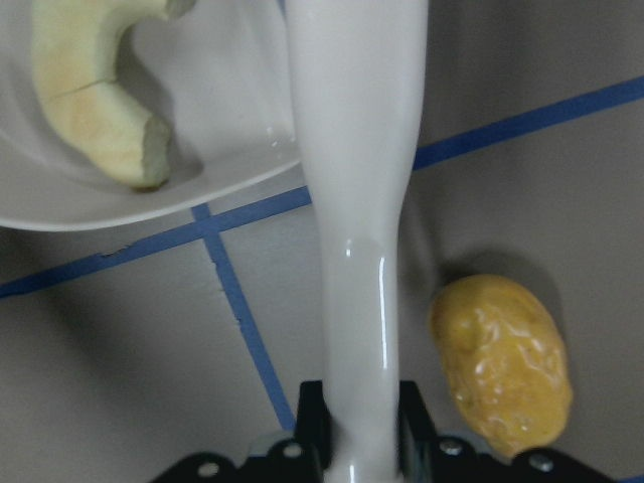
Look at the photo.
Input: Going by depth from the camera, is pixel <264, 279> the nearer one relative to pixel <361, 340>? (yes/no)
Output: No
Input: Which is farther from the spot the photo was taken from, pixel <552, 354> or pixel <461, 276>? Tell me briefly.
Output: Looks like pixel <461, 276>.
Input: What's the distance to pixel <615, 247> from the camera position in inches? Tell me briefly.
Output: 9.4 inches or so.
